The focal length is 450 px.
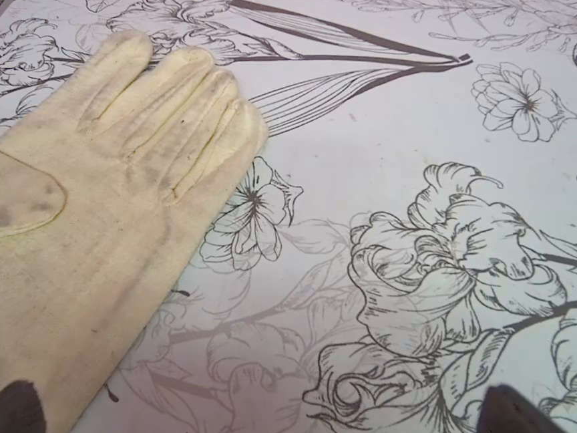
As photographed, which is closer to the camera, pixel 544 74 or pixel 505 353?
pixel 505 353

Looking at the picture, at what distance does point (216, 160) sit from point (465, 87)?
16.2 cm

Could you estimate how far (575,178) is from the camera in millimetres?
238

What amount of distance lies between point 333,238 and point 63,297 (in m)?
0.119

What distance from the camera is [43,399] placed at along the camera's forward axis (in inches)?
6.59

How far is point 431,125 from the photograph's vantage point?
0.256 meters

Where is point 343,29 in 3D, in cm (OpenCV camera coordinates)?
(3.8, -12.4, 30.6)

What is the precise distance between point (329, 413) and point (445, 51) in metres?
0.228

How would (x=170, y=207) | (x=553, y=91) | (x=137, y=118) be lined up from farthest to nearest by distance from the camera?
(x=553, y=91) → (x=137, y=118) → (x=170, y=207)

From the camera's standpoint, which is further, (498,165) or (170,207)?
(498,165)

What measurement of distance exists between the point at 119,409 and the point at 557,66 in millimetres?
305

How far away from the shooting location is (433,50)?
295 millimetres

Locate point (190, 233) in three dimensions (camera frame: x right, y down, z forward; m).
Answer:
(-0.045, 0.006, 0.203)

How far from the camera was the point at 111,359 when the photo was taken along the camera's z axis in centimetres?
17.7

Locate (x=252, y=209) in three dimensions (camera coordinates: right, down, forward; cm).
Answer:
(-1.9, -0.4, 22.0)

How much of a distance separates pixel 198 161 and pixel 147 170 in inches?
1.00

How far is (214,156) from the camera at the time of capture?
0.226 meters

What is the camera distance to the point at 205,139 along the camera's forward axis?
0.748ft

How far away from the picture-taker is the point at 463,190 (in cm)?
23.1

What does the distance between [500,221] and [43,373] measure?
20.6cm

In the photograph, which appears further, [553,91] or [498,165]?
[553,91]

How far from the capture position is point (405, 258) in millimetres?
209

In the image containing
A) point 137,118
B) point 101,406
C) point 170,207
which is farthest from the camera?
point 137,118
